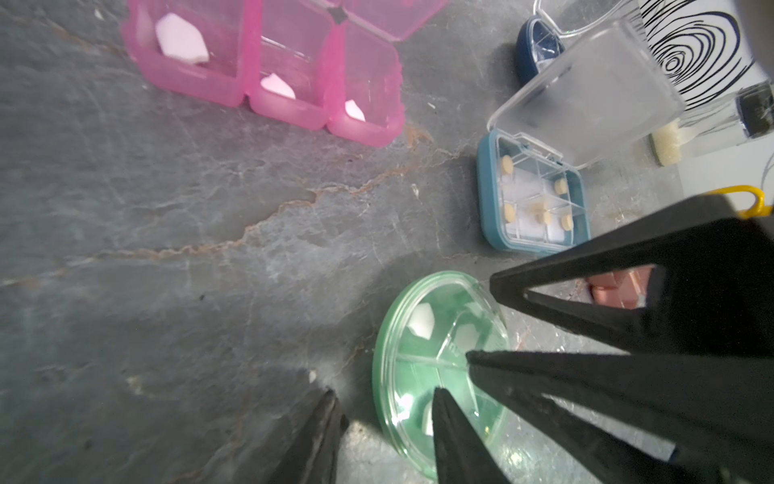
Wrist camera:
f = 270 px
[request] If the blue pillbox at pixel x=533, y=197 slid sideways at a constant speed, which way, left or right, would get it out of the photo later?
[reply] Left
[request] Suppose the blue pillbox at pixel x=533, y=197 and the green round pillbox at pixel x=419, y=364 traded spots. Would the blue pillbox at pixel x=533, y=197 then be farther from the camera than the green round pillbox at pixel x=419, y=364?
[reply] No
